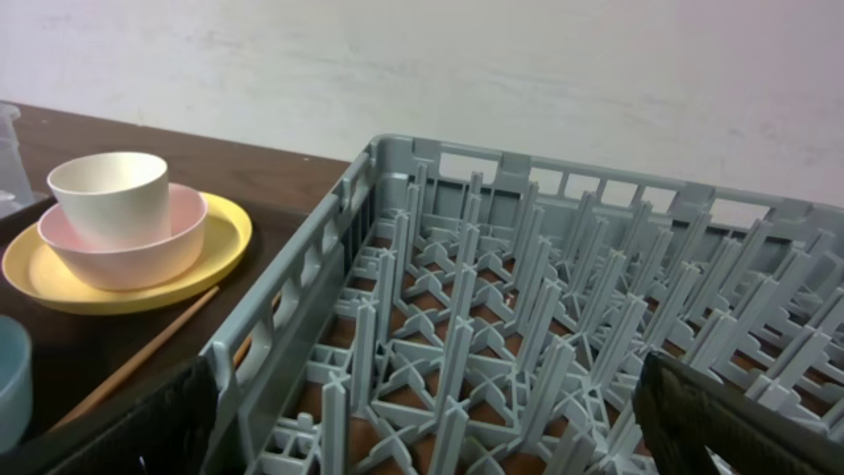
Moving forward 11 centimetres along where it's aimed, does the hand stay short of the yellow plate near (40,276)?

yes

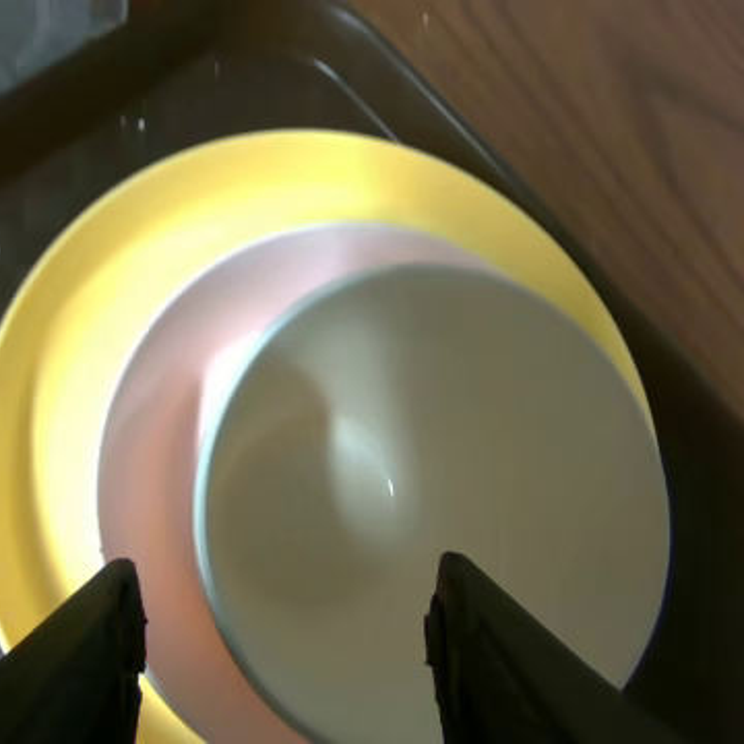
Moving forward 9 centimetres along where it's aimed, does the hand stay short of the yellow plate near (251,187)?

yes

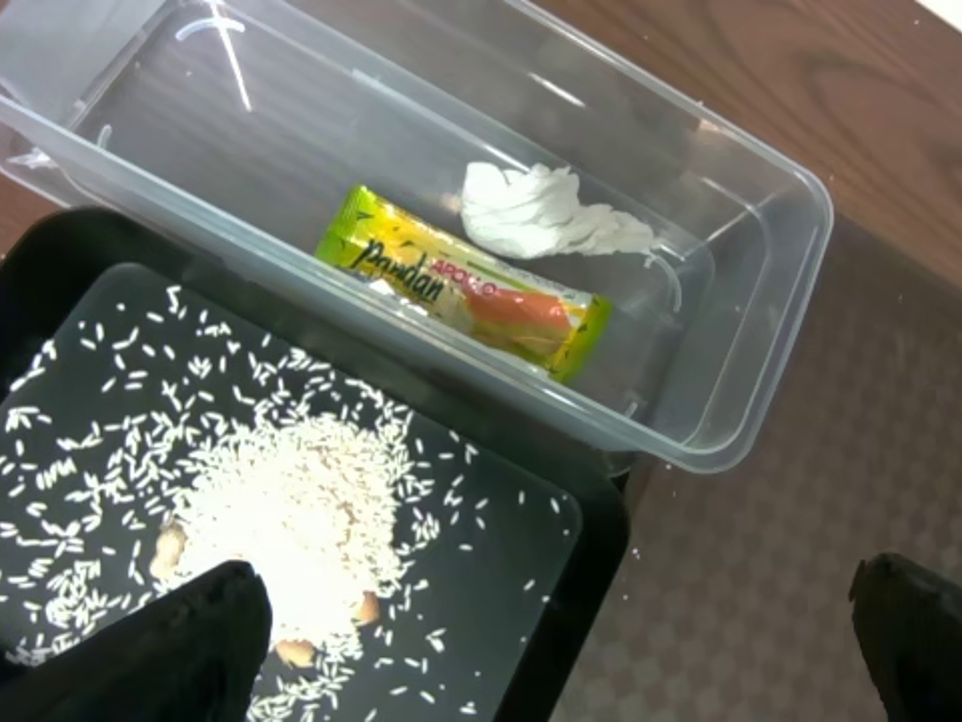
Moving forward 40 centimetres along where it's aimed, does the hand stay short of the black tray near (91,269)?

no

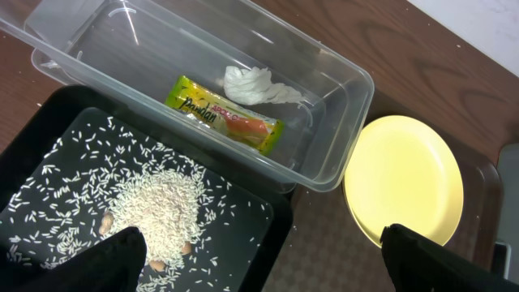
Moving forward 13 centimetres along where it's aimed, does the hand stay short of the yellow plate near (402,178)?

yes

